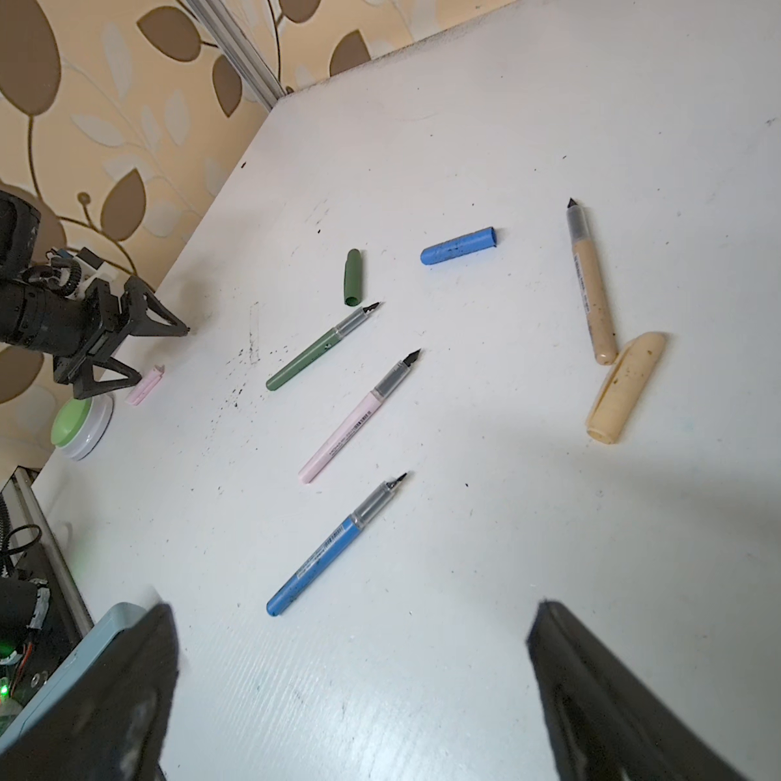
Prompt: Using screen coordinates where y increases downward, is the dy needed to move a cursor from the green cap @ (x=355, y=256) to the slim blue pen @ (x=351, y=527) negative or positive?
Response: positive

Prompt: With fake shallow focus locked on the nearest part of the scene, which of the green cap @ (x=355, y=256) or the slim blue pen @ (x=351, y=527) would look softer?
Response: the green cap

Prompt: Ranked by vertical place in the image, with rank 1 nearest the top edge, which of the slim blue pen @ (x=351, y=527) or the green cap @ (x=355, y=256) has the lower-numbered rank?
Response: the green cap

